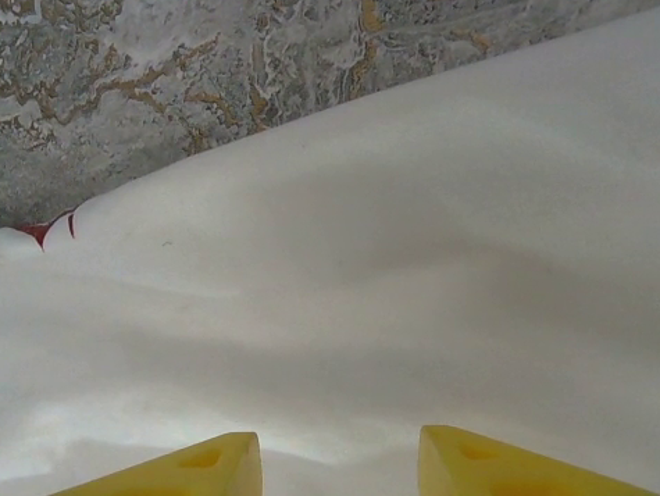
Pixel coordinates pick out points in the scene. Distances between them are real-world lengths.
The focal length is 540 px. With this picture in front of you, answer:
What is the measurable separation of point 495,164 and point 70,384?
0.418 feet

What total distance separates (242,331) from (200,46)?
0.232ft

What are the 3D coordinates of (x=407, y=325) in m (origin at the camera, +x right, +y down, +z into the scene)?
(0.018, 0.018, 0.124)

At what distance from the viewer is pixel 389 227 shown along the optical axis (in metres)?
0.123

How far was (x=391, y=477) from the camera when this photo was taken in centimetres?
12.3

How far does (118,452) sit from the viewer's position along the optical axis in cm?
14.8

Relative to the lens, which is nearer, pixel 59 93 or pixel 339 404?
pixel 339 404

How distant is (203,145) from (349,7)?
4.8cm

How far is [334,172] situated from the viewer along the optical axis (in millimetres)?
123

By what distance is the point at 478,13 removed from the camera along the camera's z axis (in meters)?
0.108

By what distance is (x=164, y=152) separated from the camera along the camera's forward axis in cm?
14.1

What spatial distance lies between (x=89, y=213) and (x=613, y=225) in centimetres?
12.1

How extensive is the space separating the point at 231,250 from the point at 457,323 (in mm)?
56

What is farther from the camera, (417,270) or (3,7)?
(3,7)

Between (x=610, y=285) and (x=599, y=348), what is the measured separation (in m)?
0.014

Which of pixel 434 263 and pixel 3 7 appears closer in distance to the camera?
pixel 434 263

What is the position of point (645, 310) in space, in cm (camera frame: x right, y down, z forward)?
(6.3, 1.2, 10.7)

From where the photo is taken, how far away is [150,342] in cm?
14.6

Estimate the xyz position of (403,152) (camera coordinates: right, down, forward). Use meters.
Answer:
(0.016, -0.021, 0.116)

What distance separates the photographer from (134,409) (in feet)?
0.471

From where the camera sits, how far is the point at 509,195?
0.369 feet
